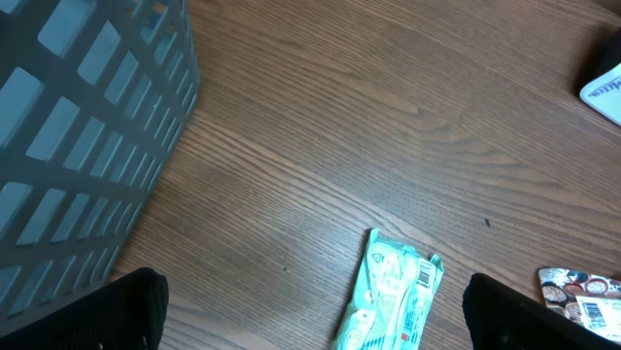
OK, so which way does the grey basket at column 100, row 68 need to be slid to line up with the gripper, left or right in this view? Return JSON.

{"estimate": "right"}

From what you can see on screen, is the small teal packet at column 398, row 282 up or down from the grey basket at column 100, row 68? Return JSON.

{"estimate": "down"}

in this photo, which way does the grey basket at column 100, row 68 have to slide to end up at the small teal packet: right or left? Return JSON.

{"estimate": "right"}

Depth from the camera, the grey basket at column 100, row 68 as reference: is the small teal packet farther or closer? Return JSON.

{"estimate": "farther"}

